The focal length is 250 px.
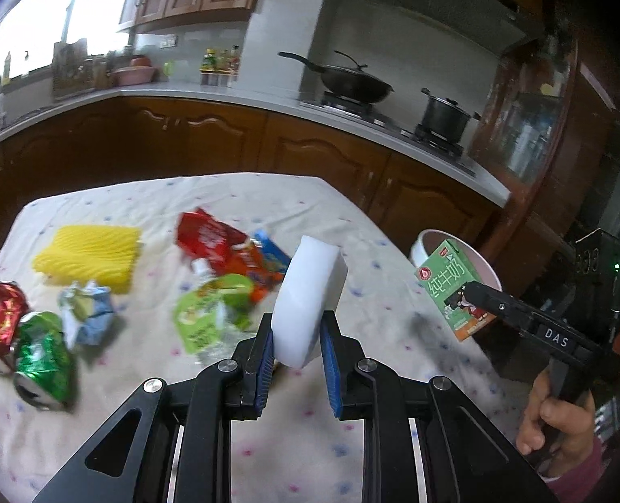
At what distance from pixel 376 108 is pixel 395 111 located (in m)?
0.101

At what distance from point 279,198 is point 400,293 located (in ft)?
0.836

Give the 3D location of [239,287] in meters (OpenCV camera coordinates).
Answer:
(-0.067, 0.034, 0.231)

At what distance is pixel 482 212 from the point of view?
764 millimetres

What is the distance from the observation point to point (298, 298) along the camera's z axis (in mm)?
100

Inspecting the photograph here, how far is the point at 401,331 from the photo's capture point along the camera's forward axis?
0.271 meters

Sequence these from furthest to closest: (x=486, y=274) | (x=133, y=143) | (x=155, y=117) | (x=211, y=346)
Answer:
(x=133, y=143) → (x=155, y=117) → (x=486, y=274) → (x=211, y=346)

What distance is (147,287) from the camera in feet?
0.731

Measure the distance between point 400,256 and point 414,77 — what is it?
113.8cm

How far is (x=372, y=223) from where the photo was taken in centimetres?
44.1

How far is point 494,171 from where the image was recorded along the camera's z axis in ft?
2.888

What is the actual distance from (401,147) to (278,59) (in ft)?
2.359

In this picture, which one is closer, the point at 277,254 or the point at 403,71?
the point at 277,254

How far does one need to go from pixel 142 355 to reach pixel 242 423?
10.4 centimetres

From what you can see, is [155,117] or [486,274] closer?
[486,274]

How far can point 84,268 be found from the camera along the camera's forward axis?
183 mm

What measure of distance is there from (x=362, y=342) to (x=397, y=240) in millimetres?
759

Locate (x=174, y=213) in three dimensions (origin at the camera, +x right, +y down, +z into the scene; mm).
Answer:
(-198, -57, 328)

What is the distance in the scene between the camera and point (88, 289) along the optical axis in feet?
0.506

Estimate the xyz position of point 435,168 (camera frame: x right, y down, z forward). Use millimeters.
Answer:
(420, -277, 724)

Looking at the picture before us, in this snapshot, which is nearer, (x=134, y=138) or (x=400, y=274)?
(x=400, y=274)

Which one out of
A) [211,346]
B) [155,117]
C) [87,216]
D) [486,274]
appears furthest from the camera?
[155,117]

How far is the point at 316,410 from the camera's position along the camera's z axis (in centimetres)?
17.9
